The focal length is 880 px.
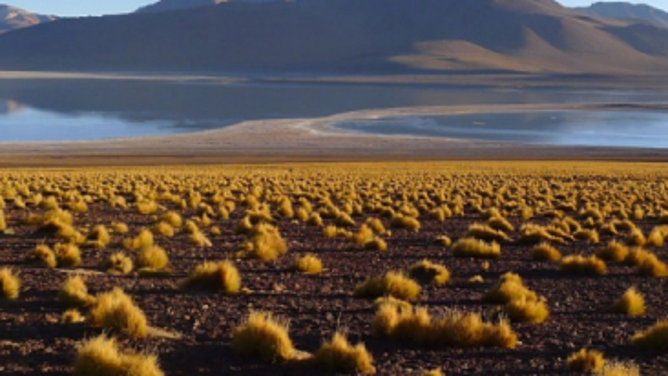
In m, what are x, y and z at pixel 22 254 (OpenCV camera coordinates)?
(-4.18, 0.87, 13.14)

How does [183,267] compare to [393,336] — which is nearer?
[393,336]

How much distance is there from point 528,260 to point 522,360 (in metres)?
6.33

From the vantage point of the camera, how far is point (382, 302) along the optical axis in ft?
30.5

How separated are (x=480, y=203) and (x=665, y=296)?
11189 mm

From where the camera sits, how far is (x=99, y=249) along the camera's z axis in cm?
1390

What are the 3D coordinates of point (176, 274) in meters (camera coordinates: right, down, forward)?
(-1.93, 1.06, 11.76)

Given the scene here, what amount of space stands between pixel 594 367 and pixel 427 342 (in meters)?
1.56

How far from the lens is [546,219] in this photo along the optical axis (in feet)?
63.1

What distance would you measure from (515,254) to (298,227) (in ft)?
16.3

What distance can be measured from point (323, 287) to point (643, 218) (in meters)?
10.9

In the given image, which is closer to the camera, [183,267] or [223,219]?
[183,267]

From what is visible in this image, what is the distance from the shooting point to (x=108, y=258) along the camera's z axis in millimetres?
12502

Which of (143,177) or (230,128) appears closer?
(143,177)

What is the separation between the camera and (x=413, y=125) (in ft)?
233

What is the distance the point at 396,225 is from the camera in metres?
17.9

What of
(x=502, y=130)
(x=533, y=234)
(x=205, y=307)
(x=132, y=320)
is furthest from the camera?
(x=502, y=130)

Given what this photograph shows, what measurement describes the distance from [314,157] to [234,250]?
1257 inches

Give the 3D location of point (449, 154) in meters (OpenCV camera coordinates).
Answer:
(6.36, -1.82, 48.08)

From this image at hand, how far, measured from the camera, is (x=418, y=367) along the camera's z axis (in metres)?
7.34

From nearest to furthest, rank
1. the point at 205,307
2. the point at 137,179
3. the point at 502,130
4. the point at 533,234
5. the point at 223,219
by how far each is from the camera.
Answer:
1. the point at 205,307
2. the point at 533,234
3. the point at 223,219
4. the point at 137,179
5. the point at 502,130

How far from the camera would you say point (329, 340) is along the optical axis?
8.12 m

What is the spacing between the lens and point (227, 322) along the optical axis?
350 inches
